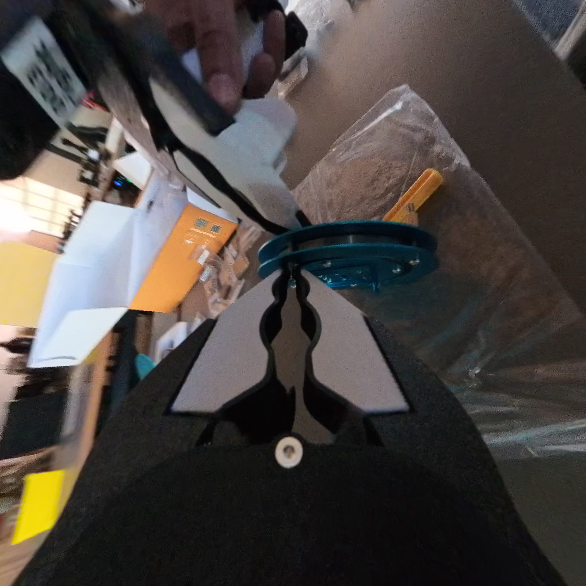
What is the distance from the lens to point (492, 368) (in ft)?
0.498

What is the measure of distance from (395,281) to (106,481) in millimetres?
170

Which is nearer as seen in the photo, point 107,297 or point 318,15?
point 318,15

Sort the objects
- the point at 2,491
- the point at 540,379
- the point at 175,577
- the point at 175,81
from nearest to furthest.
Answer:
the point at 175,577
the point at 175,81
the point at 540,379
the point at 2,491

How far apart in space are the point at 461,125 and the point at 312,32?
0.317m

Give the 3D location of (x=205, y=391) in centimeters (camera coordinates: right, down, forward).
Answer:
(-2.4, 2.7, 6.8)

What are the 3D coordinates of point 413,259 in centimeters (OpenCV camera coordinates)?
(6.4, -1.8, 13.2)

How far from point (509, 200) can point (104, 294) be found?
81.4 cm

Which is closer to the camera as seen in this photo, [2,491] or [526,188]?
[526,188]

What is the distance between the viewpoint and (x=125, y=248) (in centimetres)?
63.6

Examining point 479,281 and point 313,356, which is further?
point 479,281

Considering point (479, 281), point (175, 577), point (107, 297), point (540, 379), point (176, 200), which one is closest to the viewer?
point (175, 577)

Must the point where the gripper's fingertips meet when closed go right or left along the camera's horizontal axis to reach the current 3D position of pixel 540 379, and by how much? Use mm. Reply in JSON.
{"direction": "right", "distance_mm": 137}

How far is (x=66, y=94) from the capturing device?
0.141m

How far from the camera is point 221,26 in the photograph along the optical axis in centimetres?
11.9

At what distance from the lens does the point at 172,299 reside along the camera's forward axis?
0.512m

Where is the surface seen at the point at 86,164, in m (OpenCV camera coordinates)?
(-3.306, -2.060, 3.937)

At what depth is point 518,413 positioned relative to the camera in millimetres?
140

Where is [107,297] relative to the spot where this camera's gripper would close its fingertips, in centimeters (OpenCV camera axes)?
(-47.7, 2.5, 47.8)

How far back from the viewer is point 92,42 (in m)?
0.113

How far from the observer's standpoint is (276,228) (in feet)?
0.471

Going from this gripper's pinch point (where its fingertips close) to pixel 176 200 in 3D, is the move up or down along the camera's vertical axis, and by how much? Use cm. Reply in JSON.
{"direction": "up", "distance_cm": 17.2}

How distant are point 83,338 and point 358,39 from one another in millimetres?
711

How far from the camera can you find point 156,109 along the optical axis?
0.414 feet

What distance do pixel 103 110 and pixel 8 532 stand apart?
4.173 metres

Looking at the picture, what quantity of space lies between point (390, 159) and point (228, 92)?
16.5 cm

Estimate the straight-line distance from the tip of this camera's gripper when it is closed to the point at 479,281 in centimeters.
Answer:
12.5
